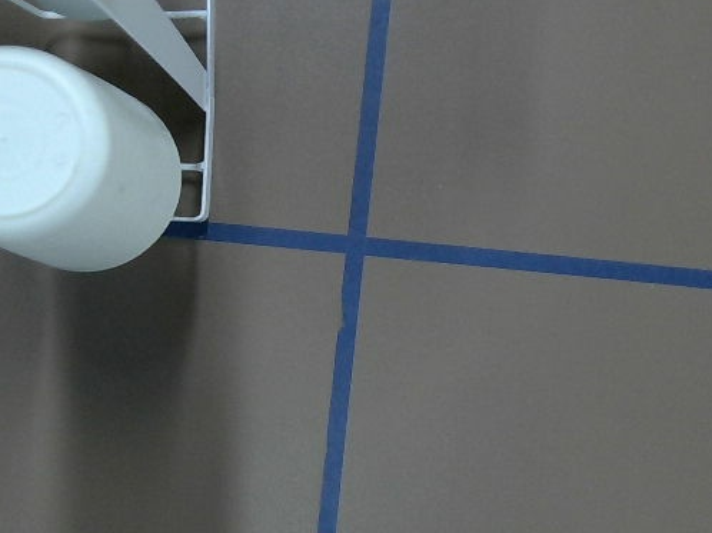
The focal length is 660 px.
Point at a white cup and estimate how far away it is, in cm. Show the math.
Position in the image: (35, 155)
Edge pixels: (4, 247), (83, 71)
Size in pixels = sqrt((83 - 4)^2 + (247 - 71)^2) = 193 px
Physical size ≈ 5.7 cm
Depth = focal length * physical size / size in pixels = 660 * 5.7 / 193 = 19.5 cm
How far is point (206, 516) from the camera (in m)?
0.348
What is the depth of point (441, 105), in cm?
35.0
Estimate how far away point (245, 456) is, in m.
0.349
